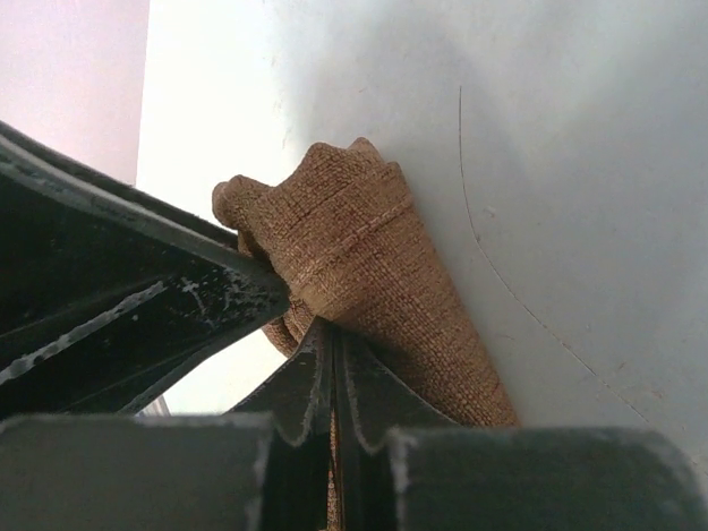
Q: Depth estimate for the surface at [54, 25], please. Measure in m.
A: Maybe 0.320 m.
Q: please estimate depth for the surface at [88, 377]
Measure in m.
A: It's 0.103 m away.
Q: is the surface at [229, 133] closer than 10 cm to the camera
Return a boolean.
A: False
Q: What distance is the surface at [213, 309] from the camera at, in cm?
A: Looks like 11.9 cm.
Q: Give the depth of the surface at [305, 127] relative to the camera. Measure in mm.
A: Its depth is about 162 mm.
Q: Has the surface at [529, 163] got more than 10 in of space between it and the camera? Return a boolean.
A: False
